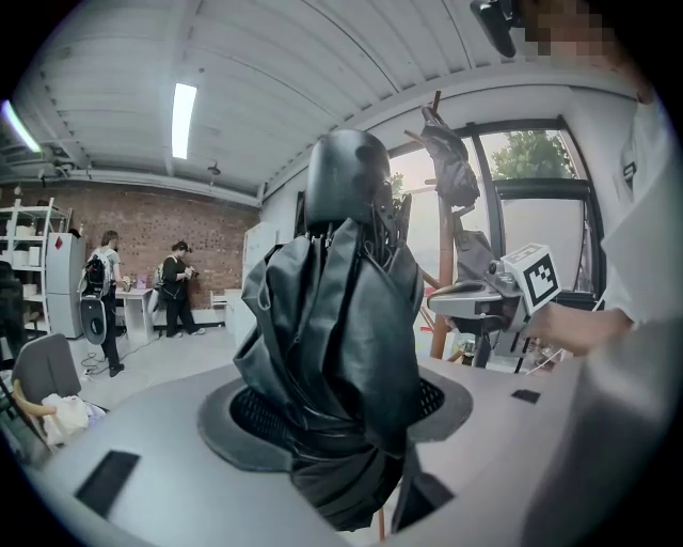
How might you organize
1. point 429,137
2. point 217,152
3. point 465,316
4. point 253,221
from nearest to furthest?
point 465,316 → point 429,137 → point 217,152 → point 253,221

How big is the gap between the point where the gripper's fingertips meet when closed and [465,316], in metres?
0.19

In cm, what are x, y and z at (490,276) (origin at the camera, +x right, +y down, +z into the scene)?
(24.1, 0.4, 20.5)

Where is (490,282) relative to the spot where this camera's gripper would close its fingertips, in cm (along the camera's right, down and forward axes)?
(23.2, -4.0, 9.4)

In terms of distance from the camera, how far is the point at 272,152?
6.376 feet

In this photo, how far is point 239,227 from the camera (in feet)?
9.68

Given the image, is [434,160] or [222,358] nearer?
[434,160]

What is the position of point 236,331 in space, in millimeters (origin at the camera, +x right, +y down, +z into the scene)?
(-1524, 843, 2032)

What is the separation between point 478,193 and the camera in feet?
0.82

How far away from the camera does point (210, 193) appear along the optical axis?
2294mm

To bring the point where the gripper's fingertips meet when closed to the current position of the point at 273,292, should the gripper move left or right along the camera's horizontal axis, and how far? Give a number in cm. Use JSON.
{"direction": "left", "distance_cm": 4.6}

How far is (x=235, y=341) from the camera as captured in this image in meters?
2.21

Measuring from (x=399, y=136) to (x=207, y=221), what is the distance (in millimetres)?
3386

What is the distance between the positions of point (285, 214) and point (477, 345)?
117.79 inches

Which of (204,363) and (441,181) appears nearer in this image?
(441,181)

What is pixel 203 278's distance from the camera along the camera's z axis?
2.48m

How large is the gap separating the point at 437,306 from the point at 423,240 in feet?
4.40

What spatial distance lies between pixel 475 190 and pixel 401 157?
172.3 centimetres

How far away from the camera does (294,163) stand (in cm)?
218.4

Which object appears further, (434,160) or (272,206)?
(272,206)

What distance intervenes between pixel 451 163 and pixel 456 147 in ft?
0.18

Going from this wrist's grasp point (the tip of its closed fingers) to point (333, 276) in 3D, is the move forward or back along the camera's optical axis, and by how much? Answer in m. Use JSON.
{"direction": "back", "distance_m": 0.024}

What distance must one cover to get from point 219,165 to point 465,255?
341.2 centimetres

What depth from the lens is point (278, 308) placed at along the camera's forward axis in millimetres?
85

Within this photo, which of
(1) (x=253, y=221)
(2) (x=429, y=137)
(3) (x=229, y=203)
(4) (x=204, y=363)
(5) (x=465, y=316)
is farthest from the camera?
(1) (x=253, y=221)

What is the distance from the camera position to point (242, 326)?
2107 millimetres

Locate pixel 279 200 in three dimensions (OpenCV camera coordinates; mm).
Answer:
(-1128, -1343, 2676)
